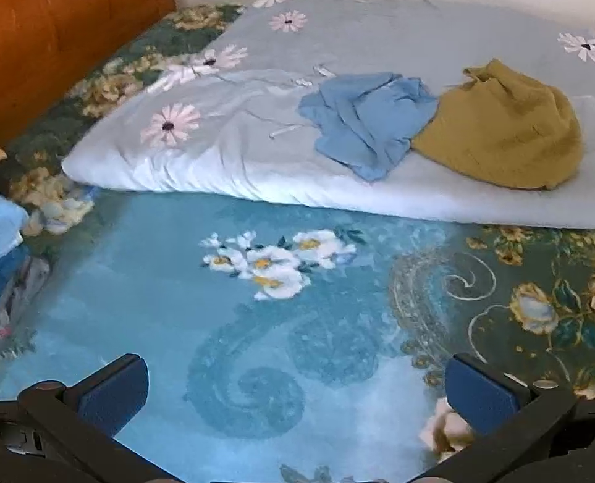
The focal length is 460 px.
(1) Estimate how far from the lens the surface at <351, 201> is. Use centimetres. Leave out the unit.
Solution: 71.5
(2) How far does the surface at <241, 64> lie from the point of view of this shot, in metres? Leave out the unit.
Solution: 1.118
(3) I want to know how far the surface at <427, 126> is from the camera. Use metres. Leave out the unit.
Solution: 0.747
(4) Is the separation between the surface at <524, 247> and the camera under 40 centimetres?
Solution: No.
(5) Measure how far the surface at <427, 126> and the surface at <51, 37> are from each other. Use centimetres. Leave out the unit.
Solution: 108.3
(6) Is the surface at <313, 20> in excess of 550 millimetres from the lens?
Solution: Yes.
